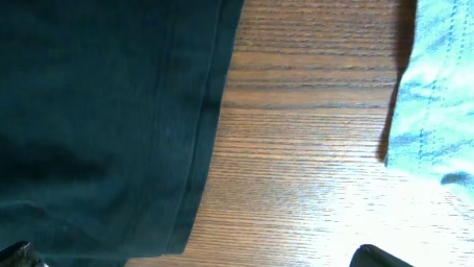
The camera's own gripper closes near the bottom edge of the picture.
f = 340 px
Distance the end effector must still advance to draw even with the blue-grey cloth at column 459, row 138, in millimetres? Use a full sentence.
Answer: To be level with the blue-grey cloth at column 459, row 138, the gripper must still advance 78 mm.
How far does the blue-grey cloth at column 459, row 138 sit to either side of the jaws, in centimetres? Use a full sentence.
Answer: Taken left-right from the claw, the blue-grey cloth at column 459, row 138 is located 13.0 cm to the right.
